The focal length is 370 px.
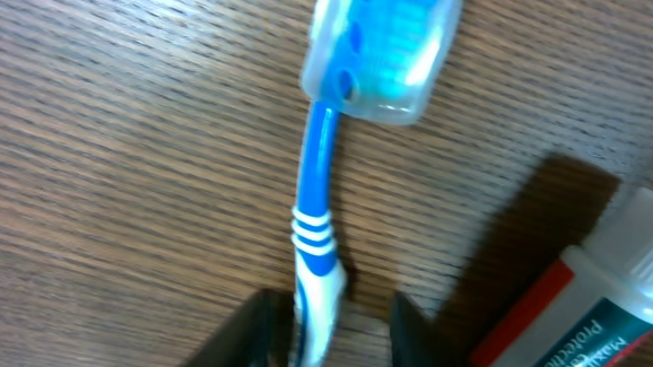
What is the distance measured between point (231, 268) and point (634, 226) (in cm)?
9.2

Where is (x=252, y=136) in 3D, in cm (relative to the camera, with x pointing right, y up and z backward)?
(-1.7, 1.1, -8.6)

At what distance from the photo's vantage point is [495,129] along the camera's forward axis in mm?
86

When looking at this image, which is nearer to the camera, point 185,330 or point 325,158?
point 325,158

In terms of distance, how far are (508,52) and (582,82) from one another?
19 millimetres

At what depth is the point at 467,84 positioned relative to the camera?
82 millimetres

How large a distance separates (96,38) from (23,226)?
5.2 cm

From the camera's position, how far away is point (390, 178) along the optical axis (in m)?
0.09

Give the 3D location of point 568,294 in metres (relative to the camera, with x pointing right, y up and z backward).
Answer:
(0.053, -0.024, -0.078)

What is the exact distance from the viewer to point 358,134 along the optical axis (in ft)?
0.28

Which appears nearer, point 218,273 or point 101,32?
point 101,32

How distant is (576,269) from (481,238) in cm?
2.2

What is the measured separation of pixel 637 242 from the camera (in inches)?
2.85

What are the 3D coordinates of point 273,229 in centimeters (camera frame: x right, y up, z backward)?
(-1.3, -1.2, -9.4)

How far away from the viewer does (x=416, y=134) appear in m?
0.09

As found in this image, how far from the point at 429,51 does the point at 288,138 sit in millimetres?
36

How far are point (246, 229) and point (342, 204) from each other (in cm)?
2.5

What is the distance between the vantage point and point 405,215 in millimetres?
93

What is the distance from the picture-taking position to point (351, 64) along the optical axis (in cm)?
6.9

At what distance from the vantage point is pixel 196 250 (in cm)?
9.6
